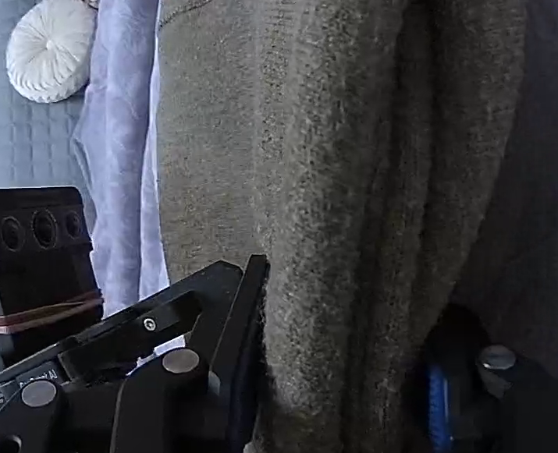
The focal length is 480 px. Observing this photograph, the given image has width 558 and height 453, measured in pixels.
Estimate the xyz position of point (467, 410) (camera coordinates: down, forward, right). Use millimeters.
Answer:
(32, 73, 30)

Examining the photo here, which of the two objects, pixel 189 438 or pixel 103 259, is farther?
pixel 103 259

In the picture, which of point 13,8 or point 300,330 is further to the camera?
point 13,8

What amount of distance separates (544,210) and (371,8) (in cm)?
6.6

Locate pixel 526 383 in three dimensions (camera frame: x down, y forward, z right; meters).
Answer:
(0.028, 0.071, 0.041)

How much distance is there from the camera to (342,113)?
7.6 centimetres

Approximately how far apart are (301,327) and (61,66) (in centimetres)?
156.1

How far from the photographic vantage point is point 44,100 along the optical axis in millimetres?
1425

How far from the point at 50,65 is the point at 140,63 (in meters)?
0.890

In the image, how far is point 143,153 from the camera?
79.0 centimetres

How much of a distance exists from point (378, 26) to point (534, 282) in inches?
2.97

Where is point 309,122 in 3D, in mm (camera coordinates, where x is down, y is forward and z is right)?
(-17, 79, 5)

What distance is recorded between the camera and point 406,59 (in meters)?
0.079

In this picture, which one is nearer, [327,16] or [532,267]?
[327,16]

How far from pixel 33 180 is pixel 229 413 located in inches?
63.04

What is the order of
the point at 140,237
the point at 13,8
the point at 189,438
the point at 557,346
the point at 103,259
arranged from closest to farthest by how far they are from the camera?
the point at 189,438 → the point at 557,346 → the point at 140,237 → the point at 103,259 → the point at 13,8

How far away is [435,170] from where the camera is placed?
3.28 inches

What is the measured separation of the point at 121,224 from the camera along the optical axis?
88.5cm

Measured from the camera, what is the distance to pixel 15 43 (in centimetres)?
137.4

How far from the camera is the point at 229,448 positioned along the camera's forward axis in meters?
0.072

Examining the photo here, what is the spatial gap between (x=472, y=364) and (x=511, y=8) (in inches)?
2.58

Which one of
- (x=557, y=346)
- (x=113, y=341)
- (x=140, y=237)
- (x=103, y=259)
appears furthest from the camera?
(x=103, y=259)

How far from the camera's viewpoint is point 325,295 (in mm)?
82
